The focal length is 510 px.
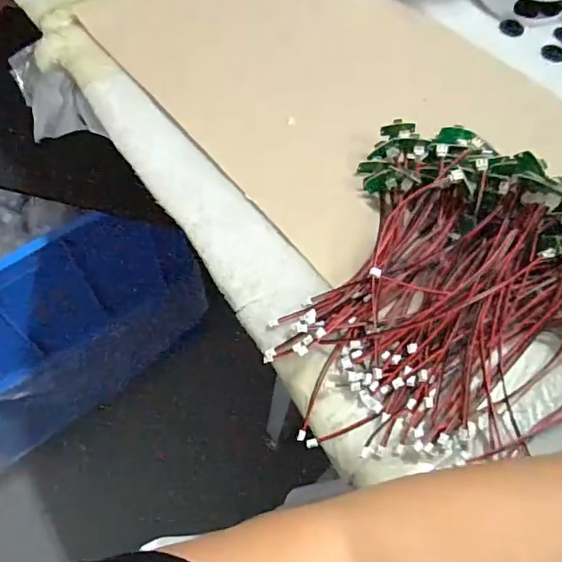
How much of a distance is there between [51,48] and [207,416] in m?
0.782

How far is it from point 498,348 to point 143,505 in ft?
3.098

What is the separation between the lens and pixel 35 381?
0.930 metres

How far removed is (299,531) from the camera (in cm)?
26.8

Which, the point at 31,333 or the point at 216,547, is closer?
the point at 216,547

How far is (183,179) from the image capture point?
444mm

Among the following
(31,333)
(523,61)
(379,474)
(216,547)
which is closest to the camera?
(216,547)

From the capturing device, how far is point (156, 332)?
1042mm

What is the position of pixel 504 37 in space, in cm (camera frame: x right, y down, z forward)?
(23.9, -26.1, 56.8)

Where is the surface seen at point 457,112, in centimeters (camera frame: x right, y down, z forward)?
(18.9, -17.9, 56.1)

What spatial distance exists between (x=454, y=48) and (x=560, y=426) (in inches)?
16.20

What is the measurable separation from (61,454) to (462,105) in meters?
0.998

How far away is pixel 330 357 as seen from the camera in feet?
1.224

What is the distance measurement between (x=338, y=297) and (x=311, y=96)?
29.7cm

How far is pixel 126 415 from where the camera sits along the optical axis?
105.5 centimetres

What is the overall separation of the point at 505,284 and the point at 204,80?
1.322 feet

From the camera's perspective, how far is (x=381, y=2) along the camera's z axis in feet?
1.932

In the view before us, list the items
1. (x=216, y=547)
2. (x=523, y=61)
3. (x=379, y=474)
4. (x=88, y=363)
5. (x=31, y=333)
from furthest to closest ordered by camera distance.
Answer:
(x=88, y=363), (x=31, y=333), (x=523, y=61), (x=379, y=474), (x=216, y=547)

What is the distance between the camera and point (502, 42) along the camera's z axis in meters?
0.565

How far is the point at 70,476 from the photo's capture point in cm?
106.2

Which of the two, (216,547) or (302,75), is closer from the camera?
(216,547)

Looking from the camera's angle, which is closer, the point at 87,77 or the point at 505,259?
the point at 505,259

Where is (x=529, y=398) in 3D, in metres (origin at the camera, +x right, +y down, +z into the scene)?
(0.180, 0.086, 0.375)
